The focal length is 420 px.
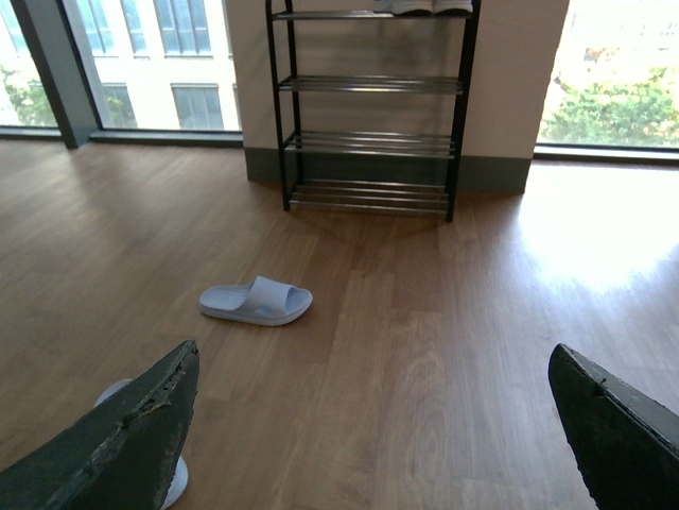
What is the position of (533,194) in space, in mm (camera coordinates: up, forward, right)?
(216, 1394, 640)

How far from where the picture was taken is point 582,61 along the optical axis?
1.430 meters

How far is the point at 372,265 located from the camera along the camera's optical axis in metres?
1.047

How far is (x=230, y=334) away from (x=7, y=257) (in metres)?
0.704

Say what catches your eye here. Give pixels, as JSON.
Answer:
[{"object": "shoe rack", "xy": [368, 84]}]

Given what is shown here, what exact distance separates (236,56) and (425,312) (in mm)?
930

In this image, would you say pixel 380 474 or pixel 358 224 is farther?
pixel 358 224

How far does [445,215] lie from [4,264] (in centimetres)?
119.6

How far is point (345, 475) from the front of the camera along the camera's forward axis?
608mm

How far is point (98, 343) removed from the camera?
0.829 meters

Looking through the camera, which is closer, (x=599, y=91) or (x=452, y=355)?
(x=452, y=355)

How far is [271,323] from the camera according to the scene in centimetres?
84.9

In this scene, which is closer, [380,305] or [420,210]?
[380,305]

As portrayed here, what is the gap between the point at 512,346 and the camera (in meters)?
0.804

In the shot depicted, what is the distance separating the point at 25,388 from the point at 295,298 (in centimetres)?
50.7

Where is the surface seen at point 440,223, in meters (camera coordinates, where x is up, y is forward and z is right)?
(0.106, 1.233, 0.294)

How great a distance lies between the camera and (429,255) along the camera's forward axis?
42.79 inches

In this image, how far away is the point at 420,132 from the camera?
1.270 m
